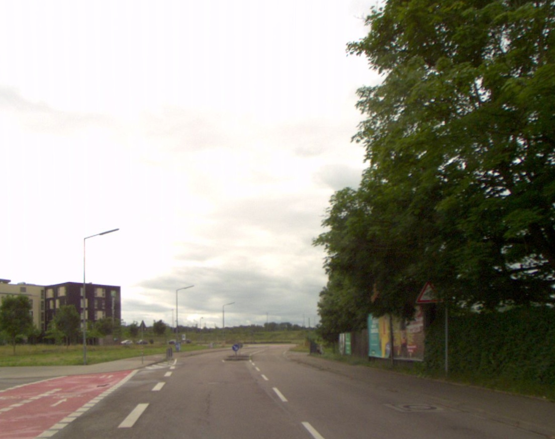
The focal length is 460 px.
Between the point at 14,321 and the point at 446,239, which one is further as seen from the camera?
the point at 14,321

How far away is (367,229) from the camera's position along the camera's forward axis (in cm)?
1474

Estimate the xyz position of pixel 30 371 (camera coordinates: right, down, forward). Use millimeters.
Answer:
(-14062, 8327, 23195)

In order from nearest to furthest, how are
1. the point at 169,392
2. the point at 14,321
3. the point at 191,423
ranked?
the point at 191,423, the point at 169,392, the point at 14,321

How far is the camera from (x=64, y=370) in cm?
2328

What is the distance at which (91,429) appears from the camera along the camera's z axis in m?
7.85

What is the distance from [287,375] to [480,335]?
9342 mm

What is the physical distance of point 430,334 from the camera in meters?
17.5

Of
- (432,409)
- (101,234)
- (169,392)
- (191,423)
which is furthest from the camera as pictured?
(101,234)

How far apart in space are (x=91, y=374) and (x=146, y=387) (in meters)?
8.21

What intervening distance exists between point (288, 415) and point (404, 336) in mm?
12326

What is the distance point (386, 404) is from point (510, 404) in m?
2.69

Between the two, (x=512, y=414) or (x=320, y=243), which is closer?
(x=512, y=414)

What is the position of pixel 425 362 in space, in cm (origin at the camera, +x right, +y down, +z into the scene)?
(551, 543, 1758)

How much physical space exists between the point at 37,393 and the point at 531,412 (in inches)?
542

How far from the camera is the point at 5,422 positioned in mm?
8605

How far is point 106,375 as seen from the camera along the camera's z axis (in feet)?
67.4

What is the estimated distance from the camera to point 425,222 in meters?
14.6

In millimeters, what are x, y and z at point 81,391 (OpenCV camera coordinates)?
(-6631, 5640, 13847)

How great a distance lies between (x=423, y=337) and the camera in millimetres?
18498

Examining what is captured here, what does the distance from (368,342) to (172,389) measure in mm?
14543

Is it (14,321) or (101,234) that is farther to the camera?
(14,321)

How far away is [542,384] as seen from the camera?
1150 centimetres
